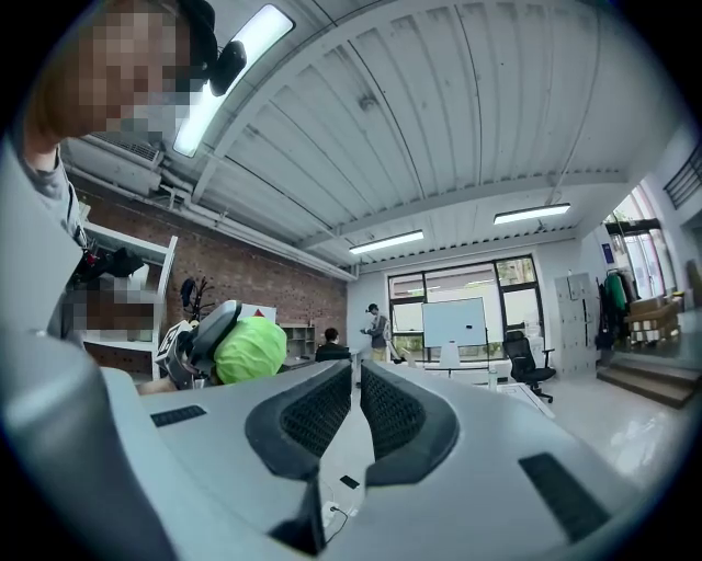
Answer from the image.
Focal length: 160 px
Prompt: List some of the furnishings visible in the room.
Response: Whiteboard, office chair, shelves, coat stand, lockers

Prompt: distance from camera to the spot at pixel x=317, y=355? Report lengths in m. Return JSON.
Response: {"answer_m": 2.17}

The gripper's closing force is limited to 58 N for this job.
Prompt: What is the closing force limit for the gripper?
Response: The gripper's closing force is limited to 58 N.

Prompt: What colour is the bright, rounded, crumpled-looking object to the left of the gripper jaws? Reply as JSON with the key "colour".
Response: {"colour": "yellow-green"}

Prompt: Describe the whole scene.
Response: A wide fisheye view shows a bright indoor workspace with a white ribbed ceiling, strip lights and a brick wall. Dark gripper jaws are in the foreground, with a bright object to their left and a person close to the camera at the upper left. Other people, furniture and large windows are in the background.

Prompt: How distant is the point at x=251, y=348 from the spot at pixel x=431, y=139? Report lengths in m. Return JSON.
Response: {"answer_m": 1.90}

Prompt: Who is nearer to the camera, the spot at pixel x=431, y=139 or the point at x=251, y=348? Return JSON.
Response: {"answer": "point at x=251, y=348"}

